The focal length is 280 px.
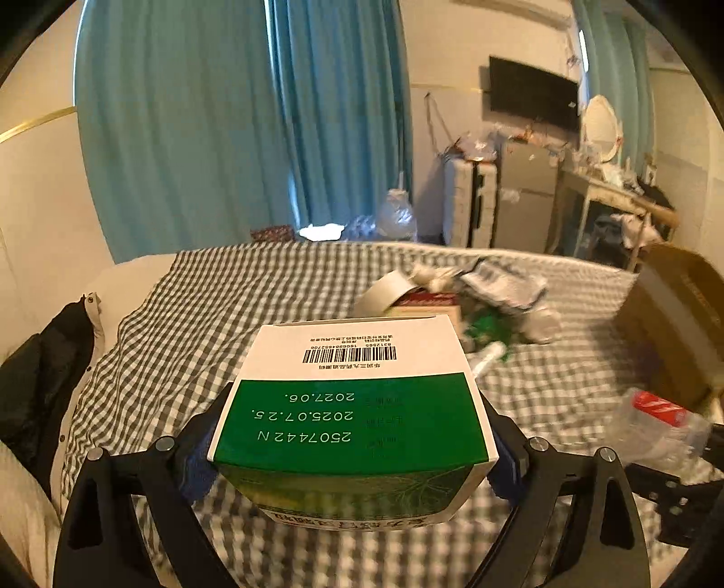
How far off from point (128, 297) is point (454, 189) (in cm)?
160.4

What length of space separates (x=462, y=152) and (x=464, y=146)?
41 millimetres

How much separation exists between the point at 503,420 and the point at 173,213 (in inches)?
47.47

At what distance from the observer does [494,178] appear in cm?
133.1

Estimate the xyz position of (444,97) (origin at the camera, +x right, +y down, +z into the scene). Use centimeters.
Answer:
(62.8, -143.2, 140.5)

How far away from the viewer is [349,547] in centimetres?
16.2

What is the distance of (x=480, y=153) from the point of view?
1321 millimetres

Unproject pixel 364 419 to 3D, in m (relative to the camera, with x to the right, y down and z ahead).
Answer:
(0.004, 0.033, 0.080)

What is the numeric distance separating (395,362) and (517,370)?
0.862 ft

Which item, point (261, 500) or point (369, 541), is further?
point (369, 541)

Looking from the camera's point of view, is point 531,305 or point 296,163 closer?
point 531,305

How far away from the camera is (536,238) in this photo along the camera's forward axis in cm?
149.6

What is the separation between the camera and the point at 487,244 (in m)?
1.594

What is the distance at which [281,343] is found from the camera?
111 millimetres

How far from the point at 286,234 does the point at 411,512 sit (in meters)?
1.851

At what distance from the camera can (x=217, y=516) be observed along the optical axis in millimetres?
176

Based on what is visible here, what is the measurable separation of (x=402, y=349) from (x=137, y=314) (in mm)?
538

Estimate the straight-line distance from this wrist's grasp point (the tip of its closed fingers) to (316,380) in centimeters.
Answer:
4.0

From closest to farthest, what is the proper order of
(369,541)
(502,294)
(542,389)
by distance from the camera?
(369,541) → (542,389) → (502,294)

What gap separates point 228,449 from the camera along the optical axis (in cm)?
7.2

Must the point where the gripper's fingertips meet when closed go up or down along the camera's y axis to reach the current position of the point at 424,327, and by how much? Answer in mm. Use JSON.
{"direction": "up", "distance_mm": 27}

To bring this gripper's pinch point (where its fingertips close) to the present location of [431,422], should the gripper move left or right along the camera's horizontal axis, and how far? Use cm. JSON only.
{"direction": "right", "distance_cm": 2.4}

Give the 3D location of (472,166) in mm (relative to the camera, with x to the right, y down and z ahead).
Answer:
(687, -812, 1321)

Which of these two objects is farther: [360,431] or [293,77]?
[293,77]

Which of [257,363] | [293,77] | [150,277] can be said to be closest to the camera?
[257,363]

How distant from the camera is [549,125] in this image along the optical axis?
1.269 meters

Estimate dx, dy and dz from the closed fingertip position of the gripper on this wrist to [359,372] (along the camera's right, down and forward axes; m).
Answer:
(0.003, -0.013, -0.035)
